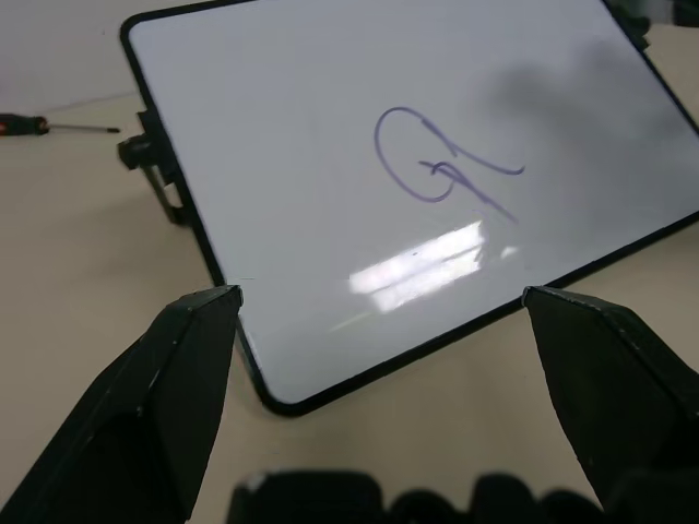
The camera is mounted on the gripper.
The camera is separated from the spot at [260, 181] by 8 inches.
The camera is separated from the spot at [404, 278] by 8 inches.
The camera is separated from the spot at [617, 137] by 10 inches.
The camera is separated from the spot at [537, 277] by 8 inches.
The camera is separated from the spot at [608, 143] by 9 inches.
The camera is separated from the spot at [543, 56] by 10 inches.
